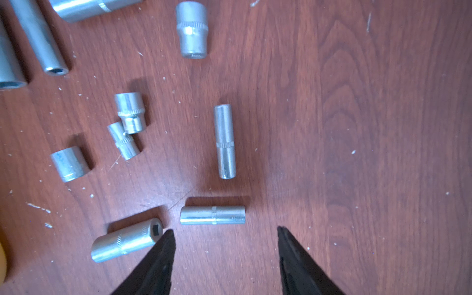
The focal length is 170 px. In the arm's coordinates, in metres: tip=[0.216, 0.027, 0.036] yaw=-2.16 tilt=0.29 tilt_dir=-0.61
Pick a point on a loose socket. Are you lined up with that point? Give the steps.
Loose socket: at (212, 215)
Where the gripper would land: (230, 219)
Offset right in the image ≈ -0.013 m
Offset up in the image ≈ 0.002 m
Image right, in the arm's axes = (cos(yaw), sin(yaw)) = (cos(-2.16), sin(-2.16)) = (-0.556, -0.831)
Image up, in the arm's axes = (-sin(yaw), cos(yaw)) = (0.831, -0.556)
Move = offset right × image right + offset up × image up = -0.013 × (-0.556, -0.831) + 0.002 × (0.831, -0.556) = (0.009, 0.010) m
New position = tip + move = (0.216, 0.027) + (0.009, 0.010) = (0.225, 0.037) m
Length of the move = √(0.009² + 0.010²) = 0.013 m
Lined up (within 0.02 m)? 0.013 < 0.02, so yes
